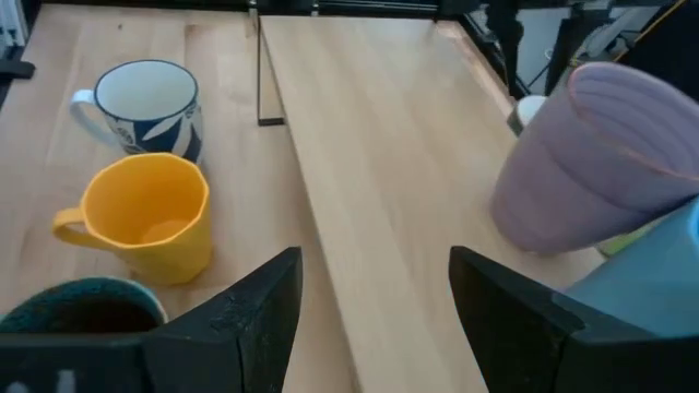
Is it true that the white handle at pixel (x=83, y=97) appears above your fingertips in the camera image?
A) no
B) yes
B) yes
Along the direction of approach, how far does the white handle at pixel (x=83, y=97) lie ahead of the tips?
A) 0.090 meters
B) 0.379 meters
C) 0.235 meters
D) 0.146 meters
C) 0.235 meters
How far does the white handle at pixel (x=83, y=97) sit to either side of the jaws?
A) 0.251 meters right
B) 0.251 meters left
B) 0.251 meters left
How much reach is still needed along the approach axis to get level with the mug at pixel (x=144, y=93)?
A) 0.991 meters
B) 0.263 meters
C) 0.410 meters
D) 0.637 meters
B) 0.263 meters
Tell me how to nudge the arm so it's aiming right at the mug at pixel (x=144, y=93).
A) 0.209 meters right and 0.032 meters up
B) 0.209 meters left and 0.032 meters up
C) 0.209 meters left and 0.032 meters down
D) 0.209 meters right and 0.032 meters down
B) 0.209 meters left and 0.032 meters up
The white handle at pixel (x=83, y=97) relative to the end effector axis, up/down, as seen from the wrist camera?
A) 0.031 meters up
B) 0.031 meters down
A) 0.031 meters up
